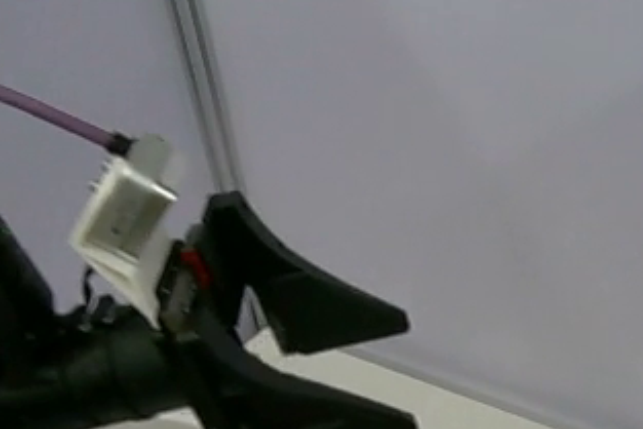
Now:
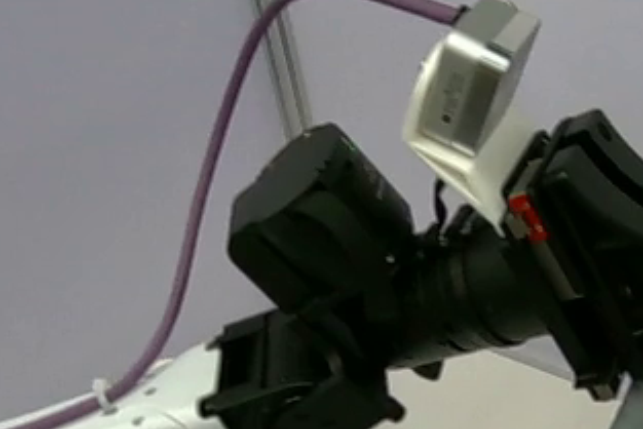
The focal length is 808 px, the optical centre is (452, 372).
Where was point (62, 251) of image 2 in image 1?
out of view
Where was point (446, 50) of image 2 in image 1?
moved
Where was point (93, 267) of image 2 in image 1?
hidden
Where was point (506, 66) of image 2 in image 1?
moved
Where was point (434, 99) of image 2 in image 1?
moved
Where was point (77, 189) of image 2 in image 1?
out of view
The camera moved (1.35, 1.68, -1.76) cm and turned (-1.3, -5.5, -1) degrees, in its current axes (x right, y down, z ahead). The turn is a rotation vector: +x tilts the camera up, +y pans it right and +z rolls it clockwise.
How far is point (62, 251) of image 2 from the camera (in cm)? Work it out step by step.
Match in image 1: out of view, so can't triangulate
Depth ≈ 88.5 cm
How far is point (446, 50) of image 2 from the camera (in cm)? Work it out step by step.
Match in image 1: it moved, so can't triangulate
Depth ≈ 26.0 cm
